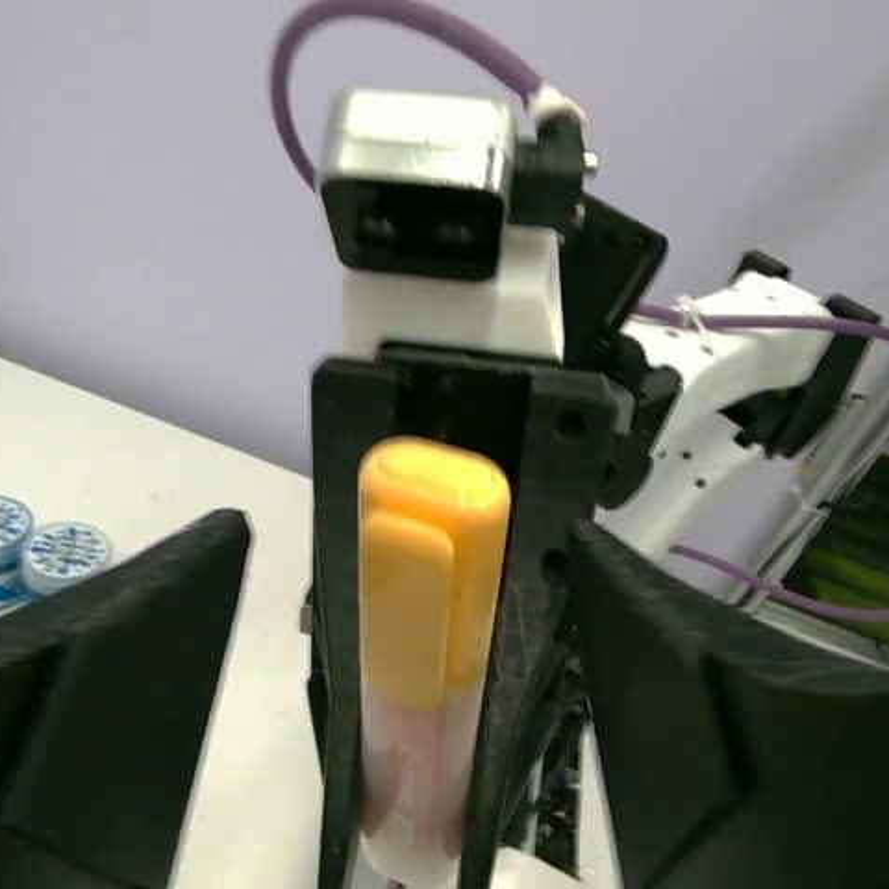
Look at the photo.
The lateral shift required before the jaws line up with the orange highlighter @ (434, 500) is 0.7 centimeters right.
